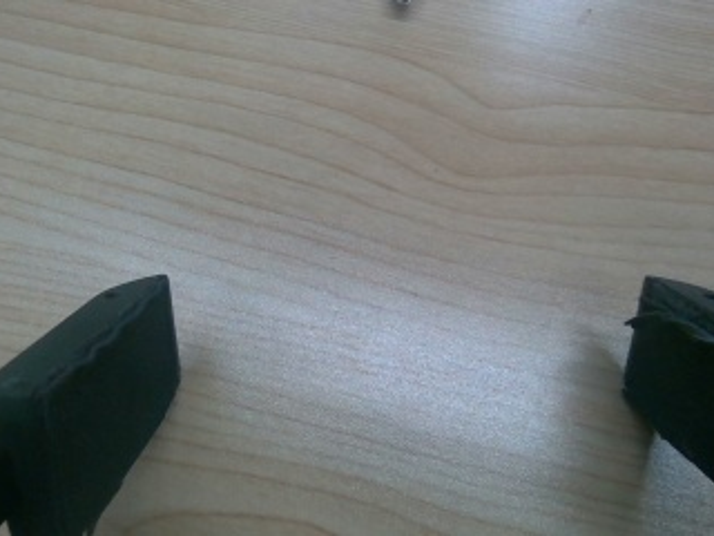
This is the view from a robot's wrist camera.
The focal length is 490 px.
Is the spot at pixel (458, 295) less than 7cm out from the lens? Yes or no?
No
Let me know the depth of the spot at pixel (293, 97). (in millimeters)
It's about 133mm away.
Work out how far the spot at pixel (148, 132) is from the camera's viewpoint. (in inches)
5.0in or so.
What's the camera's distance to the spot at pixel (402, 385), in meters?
Depth: 0.097m.
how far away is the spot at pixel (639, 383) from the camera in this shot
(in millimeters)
I'd estimate 86mm.
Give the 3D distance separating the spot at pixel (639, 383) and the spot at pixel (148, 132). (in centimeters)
~12.6cm
